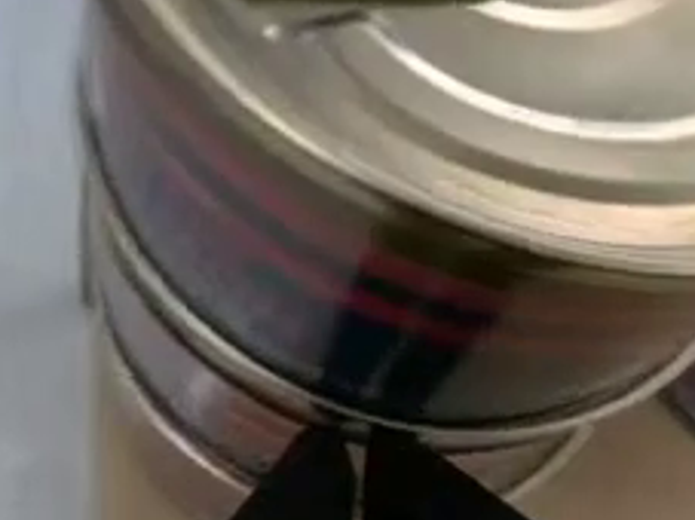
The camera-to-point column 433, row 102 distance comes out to 75 mm.
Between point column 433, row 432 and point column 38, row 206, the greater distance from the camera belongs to point column 38, row 206.
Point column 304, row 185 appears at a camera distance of 74 mm.
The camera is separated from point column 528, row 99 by 77 mm.
